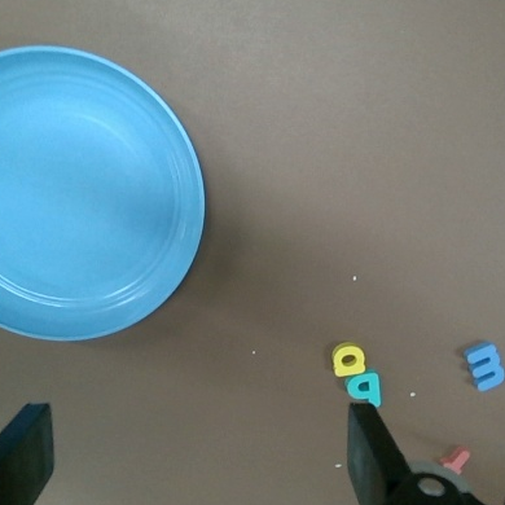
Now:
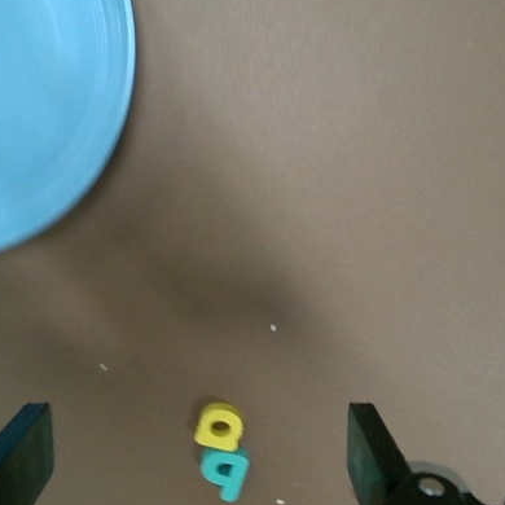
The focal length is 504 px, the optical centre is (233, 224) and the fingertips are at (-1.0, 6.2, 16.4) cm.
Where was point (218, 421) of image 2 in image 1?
[345, 356]
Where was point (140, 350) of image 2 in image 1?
[273, 331]
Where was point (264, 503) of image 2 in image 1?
[402, 399]
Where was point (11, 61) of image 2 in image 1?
[114, 185]
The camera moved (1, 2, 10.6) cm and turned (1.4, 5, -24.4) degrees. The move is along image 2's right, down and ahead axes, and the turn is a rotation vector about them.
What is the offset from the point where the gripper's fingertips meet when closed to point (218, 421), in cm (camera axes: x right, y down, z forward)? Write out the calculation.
Match in image 1: (345, 356)
Lens distortion: small
Without the rotation = (345, 356) rotated by (-1.4, -5, 24.4) degrees = (235, 393)
Disparity in y = 393 − 421 = -28 px
Pixels from centre = 393 − 224 = 169 px
Depth = (focal length × move down − pixels from centre × move ahead) ÷ disparity = (504 × 2 − 169 × 10.6) ÷ (-28) = (1008 − 1791.4) ÷ (-28) = -783.4 ÷ (-28) = 28.0 cm
Right of the camera = (x − centre x) × depth ÷ focal length = (218 − 233) × 28.0 ÷ 504 = -0.8 cm
Down from the camera = (y − centre y) × depth ÷ focal length = (421 − 224) × 28.0 ÷ 504 = 10.9 cm
Offset = (right, down, depth) − fingertips = (-0.8, 10.9, 28.0) − (-1.0, 6.2, 16.4) = (0.2, 4.7, 11.6) cm
Between the fingers? no
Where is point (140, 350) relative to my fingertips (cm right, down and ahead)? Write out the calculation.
Match in image 1: (273, 331)
Lens distortion: small
Without the rotation = (273, 331) rotated by (-1.4, -5, 24.4) degrees = (180, 341)
Disparity in x = 180 − 140 = 40 px
Pixels from centre = 180 − 233 = -53 px
Depth = (focal length × move right − pixels from centre × move ahead) ÷ disparity = (504 × 1 − (-53) × 10.6) ÷ 40 = (504 − (-561.8)) ÷ 40 = 1065.8 ÷ 40 = 26.6 cm
Right of the camera = (x − centre x) × depth ÷ focal length = (140 − 233) × 26.6 ÷ 504 = -4.9 cm
Down from the camera = (y − centre y) × depth ÷ focal length = (350 − 224) × 26.6 ÷ 504 = 6.7 cm
Offset = (right, down, depth) − fingertips = (-4.9, 6.7, 26.6) − (-1.0, 6.2, 16.4) = (-3.9, 0.5, 10.2) cm
Between the fingers? no
